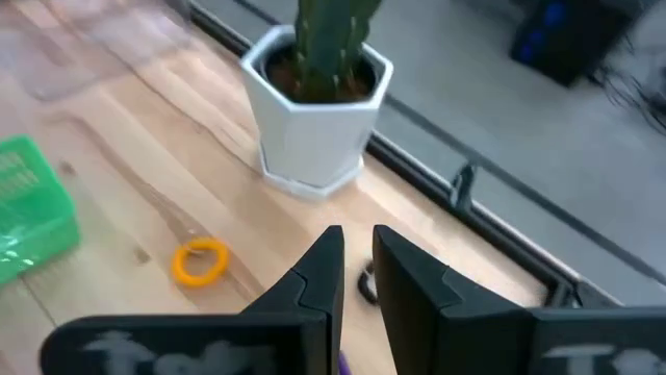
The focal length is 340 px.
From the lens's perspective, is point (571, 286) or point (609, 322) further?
point (571, 286)

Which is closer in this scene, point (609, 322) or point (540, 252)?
point (609, 322)

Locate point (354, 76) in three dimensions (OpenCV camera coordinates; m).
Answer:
(0.022, -0.105, 0.329)

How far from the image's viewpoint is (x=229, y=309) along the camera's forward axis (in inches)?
12.27

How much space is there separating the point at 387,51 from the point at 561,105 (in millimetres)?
1159

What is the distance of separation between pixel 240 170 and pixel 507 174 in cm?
164.9

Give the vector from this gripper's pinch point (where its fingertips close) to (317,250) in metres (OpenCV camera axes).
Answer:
(-0.014, -0.002, -0.025)

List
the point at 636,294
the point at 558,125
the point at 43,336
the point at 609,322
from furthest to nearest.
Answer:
1. the point at 558,125
2. the point at 636,294
3. the point at 43,336
4. the point at 609,322

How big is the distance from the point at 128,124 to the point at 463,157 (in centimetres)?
161.6

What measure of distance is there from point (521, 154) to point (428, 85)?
664 millimetres

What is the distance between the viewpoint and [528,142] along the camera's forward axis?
6.177 ft

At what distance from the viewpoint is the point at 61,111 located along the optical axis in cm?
41.3

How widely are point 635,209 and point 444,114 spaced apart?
1068 mm

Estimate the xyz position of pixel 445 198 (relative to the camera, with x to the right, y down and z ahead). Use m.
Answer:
(0.138, 0.016, 0.407)

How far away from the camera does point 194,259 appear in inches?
13.04

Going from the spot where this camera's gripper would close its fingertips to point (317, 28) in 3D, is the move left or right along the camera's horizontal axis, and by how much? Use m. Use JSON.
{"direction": "left", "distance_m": 0.021}

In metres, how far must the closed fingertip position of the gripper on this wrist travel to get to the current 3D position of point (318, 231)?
0.27

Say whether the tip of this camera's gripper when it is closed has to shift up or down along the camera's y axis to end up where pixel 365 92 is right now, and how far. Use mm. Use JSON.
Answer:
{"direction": "up", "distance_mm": 106}

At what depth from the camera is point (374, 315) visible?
328mm

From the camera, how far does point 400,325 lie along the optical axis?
8.0 cm

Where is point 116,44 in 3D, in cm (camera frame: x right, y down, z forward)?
(-32.2, -21.0, 50.1)

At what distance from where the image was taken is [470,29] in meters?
2.53

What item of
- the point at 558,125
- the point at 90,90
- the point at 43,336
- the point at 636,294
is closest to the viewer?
the point at 43,336

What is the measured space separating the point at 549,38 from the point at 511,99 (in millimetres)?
465

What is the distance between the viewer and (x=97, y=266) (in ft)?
1.03

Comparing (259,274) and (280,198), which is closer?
(259,274)

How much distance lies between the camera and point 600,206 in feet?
5.51
